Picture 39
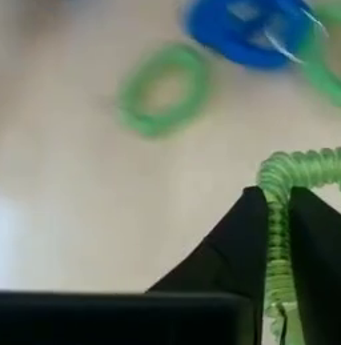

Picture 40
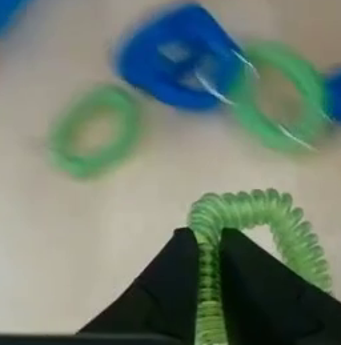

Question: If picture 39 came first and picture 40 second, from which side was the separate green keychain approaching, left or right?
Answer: right

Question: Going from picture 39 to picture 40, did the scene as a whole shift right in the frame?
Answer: no

